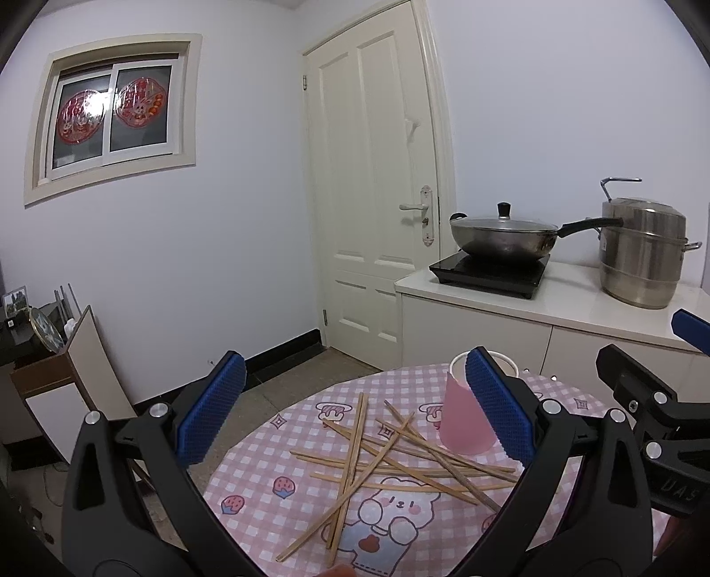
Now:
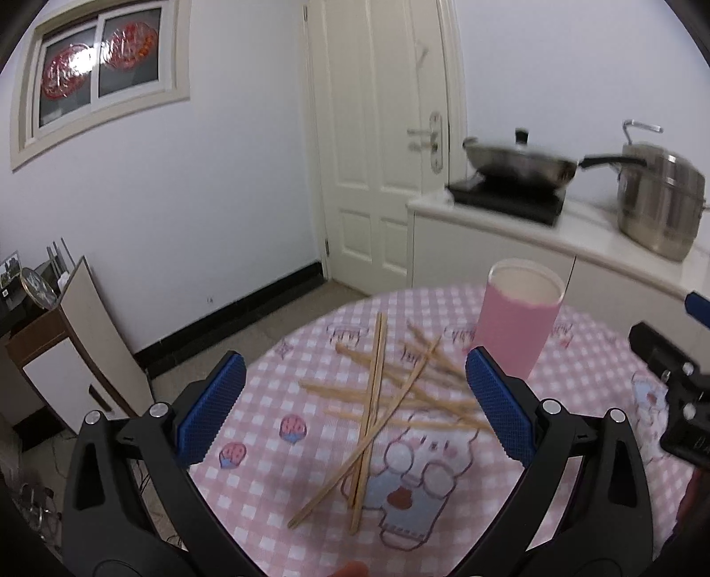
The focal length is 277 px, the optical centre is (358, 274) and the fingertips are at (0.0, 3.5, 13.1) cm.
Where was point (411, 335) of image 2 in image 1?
[389, 412]
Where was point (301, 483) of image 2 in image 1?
[289, 528]
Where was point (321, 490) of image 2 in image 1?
[305, 533]
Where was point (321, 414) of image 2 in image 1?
[308, 476]
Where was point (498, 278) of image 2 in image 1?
[457, 368]
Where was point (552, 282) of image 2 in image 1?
[510, 367]
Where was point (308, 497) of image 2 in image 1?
[293, 538]
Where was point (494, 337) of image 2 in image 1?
[455, 421]
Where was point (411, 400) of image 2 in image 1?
[384, 467]
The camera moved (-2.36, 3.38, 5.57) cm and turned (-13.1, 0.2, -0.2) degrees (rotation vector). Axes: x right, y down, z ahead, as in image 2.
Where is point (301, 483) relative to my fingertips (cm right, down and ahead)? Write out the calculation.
In image 1: (289, 528)
Lens distortion: too large to triangulate
Depth ~ 17.4 cm
Right of the camera ~ -4.6 cm
Down from the camera ~ 17.0 cm
Offset = (right, down, depth) - fingertips = (-4.6, 17.0, 17.4) - (0.0, 3.5, 13.1) = (-4.6, 13.5, 4.3) cm
Is that point where the fingertips would close? no
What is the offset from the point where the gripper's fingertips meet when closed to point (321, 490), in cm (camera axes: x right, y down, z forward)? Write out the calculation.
In image 1: (305, 533)
Lens distortion: too large to triangulate
Depth ~ 17.0 cm
Right of the camera ~ -2.9 cm
Down from the camera ~ 17.4 cm
Offset = (right, down, depth) - fingertips = (-2.9, 17.4, 17.0) - (0.0, 3.5, 13.1) = (-2.9, 13.9, 3.9) cm
Is that point where the fingertips would close? no
